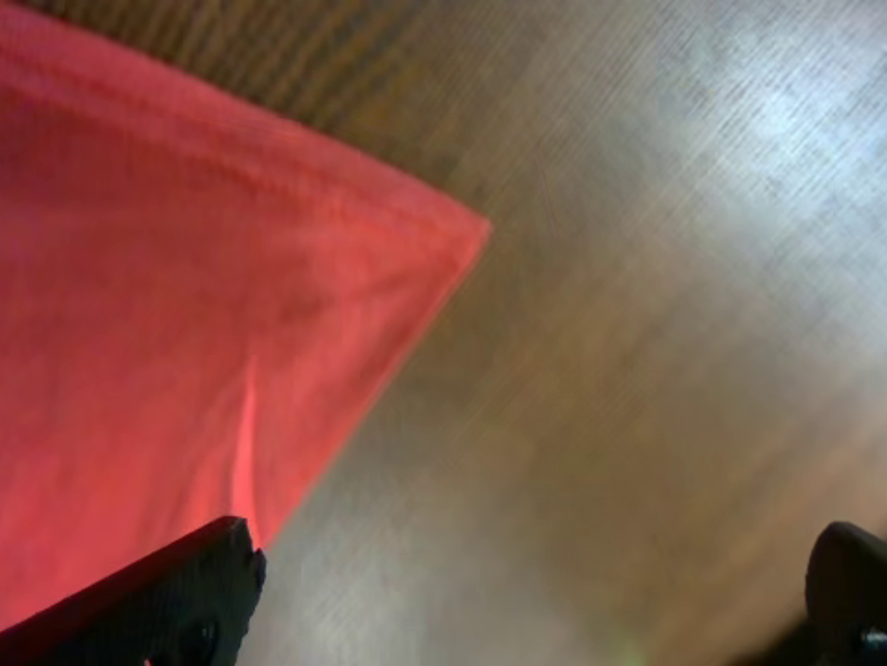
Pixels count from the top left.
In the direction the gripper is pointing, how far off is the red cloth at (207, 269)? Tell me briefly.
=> Around 2.7 inches to go.
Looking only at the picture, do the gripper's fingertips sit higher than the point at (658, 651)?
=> Yes.
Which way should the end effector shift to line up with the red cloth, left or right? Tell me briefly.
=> Should be left.
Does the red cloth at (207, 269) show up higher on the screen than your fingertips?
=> Yes.
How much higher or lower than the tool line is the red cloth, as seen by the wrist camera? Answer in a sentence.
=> It's 0.9 inches up.
